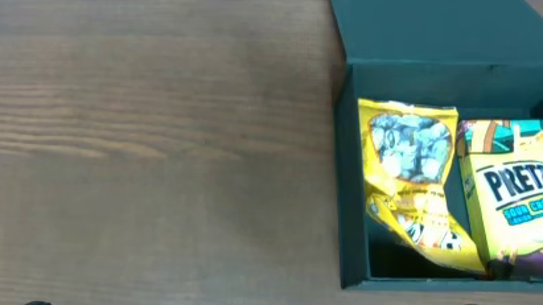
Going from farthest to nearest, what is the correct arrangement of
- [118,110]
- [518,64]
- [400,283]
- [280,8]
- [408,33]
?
[280,8] → [118,110] → [408,33] → [518,64] → [400,283]

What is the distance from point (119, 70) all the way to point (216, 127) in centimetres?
12.4

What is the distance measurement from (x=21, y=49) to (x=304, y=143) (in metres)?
0.323

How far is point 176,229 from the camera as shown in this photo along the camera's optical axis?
15.36 inches

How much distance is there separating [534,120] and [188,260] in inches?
13.43

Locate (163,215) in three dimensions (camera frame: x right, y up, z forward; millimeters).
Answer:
(-102, -59, 395)

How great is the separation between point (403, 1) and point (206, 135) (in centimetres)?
24.3

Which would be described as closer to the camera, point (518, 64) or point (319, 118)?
point (518, 64)

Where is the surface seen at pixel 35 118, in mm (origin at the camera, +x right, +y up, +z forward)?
(-243, 35, 428)

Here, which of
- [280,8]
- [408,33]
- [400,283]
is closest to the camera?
[400,283]

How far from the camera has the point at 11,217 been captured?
1.279 ft

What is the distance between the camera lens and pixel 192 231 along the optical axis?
0.390 m

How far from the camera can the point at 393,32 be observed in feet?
1.320

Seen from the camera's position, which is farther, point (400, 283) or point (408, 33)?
point (408, 33)

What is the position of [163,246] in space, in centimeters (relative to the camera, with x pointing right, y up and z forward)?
(-10.0, -8.6, 38.4)

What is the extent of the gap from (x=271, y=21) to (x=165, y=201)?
227 millimetres

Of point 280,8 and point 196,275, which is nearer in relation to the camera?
point 196,275

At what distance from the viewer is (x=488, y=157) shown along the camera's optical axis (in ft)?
1.272

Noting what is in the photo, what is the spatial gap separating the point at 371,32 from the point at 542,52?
14.5 centimetres

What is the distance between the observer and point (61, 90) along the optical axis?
44.1 centimetres

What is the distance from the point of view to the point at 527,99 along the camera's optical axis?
0.422 meters

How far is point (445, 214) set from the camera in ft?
1.155

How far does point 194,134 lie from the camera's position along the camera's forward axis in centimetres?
42.6
